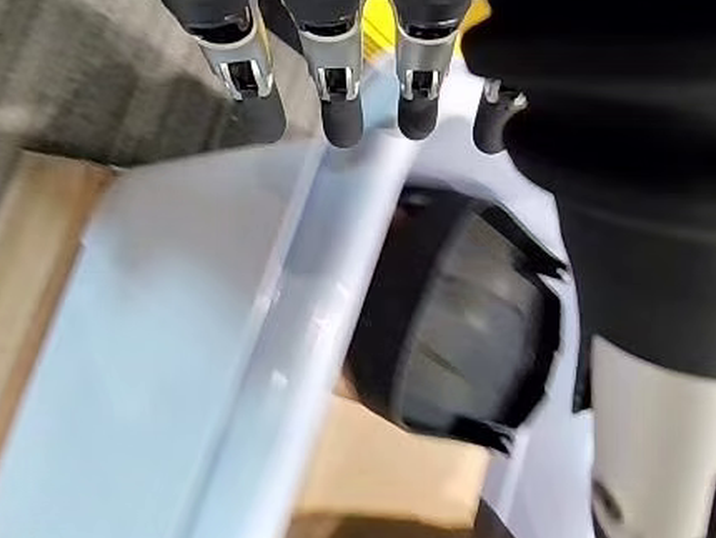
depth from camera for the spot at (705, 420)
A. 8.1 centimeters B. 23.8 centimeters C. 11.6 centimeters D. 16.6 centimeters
A
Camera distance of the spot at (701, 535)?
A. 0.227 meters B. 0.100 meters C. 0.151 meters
B
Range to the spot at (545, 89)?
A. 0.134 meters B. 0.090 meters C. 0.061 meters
C
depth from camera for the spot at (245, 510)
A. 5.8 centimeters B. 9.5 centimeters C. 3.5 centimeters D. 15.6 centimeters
D
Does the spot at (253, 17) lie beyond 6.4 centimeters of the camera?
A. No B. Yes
B
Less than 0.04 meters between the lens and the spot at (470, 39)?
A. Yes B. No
B
